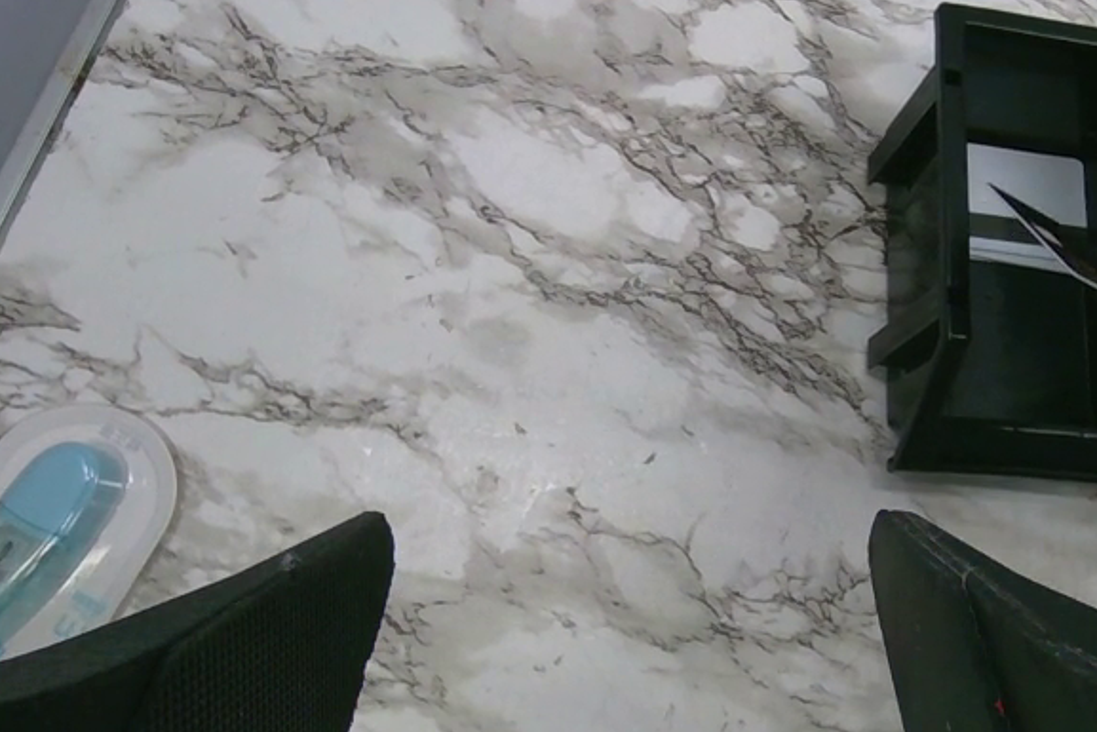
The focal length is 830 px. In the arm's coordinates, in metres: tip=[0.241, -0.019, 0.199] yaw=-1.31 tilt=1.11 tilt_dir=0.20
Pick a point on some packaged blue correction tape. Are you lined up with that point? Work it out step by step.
Packaged blue correction tape: pixel (16, 569)
Where the gripper would land if it went straight down: (583, 579)
Offset right in the image ≈ -0.201 m
Offset up in the image ≈ 0.000 m
Image right, in the arm's axes = (cos(yaw), sin(yaw)) = (cos(-1.31), sin(-1.31)) = (0.258, -0.966)
Image up, in the arm's axes = (-sin(yaw), cos(yaw)) = (0.966, 0.258)
Move = offset right * image right + offset up * image up = -0.201 * (0.258, -0.966) + 0.000 * (0.966, 0.258) = (-0.052, 0.194) m
Goal = tip + move = (0.241, -0.019) + (-0.052, 0.194) = (0.189, 0.175) m
Length of the move = sqrt((-0.052)^2 + 0.194^2) = 0.201 m
Lined up (within 0.02 m)? 0.201 >= 0.02, so no
